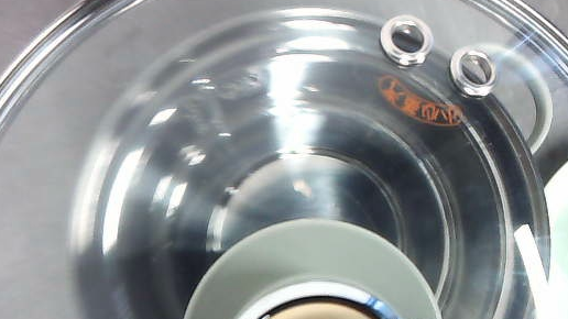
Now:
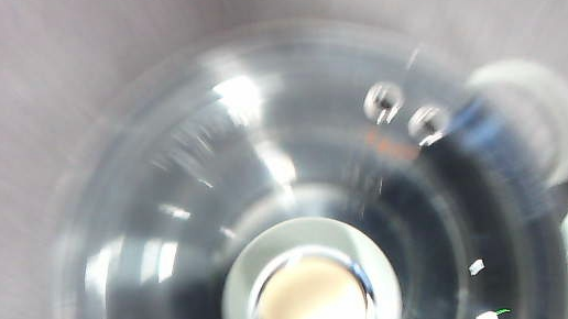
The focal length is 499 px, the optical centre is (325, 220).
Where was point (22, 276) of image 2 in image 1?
[19, 233]
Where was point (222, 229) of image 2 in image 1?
[224, 189]
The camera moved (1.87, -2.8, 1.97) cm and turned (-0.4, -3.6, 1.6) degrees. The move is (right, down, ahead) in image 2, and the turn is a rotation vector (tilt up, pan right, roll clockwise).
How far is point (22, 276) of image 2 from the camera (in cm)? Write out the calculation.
Same point in image 1: (19, 233)
Lens distortion: small
With the camera's turn undone = (19, 233) rotated by (0.4, 3.6, -1.6) degrees = (61, 237)
Disparity in x = 61 - 22 = 39 px
Pixels from centre = 61 - 325 = -264 px
Depth = (focal length × move right - pixels from centre × move ahead) / disparity = (499 × 1.87 - (-264) × 1.97) / 39 = (933.13 - (-520.08)) / 39 = 1453.21 / 39 = 37.3 cm
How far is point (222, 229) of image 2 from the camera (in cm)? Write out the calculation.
Same point in image 1: (224, 189)
Lens distortion: small
With the camera's turn undone = (224, 189) rotated by (0.4, 3.6, -1.6) degrees = (255, 188)
Disparity in y = 188 - 229 = -41 px
Pixels from centre = 188 - 220 = -32 px
Depth = (focal length × move down - pixels from centre × move ahead) / disparity = (499 × (-2.8) - (-32) × 1.97) / (-41) = (-1397.2 - (-63.04)) / (-41) = -1334.16 / (-41) = 32.5 cm
